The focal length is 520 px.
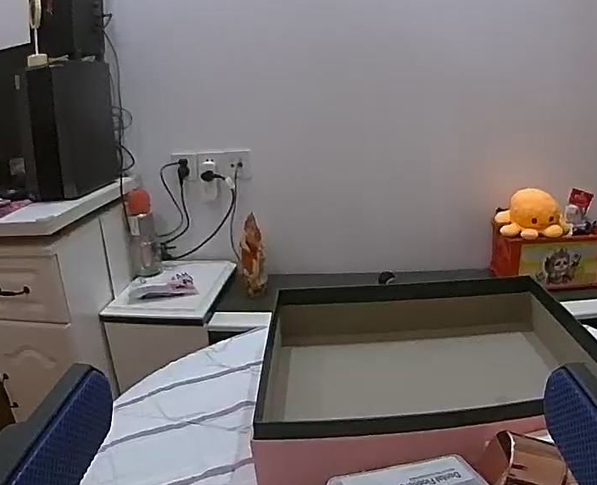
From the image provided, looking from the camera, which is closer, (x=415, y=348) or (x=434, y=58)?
(x=415, y=348)

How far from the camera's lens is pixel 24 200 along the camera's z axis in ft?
4.421

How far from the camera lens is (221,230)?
1626 mm

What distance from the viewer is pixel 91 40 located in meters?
1.347

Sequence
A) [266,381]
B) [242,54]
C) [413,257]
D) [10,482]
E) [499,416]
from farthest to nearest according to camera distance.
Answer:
[413,257] → [242,54] → [266,381] → [499,416] → [10,482]

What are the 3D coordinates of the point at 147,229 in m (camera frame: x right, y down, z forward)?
(-0.458, -0.037, 1.537)

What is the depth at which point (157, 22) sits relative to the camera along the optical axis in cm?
146.8

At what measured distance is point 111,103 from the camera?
147.7 cm

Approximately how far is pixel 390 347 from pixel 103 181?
1.176 meters

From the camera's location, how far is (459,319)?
21.76 inches

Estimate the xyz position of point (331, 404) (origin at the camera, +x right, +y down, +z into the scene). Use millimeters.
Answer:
(28, 139, 433)

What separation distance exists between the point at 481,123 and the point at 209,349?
3.960 feet

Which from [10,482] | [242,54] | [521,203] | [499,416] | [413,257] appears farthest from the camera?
[413,257]

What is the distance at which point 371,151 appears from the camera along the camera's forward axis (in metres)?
1.518

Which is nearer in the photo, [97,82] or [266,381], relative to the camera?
[266,381]

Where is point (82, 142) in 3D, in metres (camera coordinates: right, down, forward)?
(-0.601, -0.270, 1.347)

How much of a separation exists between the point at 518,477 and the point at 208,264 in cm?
141.5

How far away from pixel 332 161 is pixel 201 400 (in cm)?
116.8

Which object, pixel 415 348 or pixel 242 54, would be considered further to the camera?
pixel 242 54

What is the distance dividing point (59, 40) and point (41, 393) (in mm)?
949

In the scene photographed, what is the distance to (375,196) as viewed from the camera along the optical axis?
1.553m

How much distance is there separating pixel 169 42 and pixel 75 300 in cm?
81.5

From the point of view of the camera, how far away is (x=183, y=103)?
1534mm
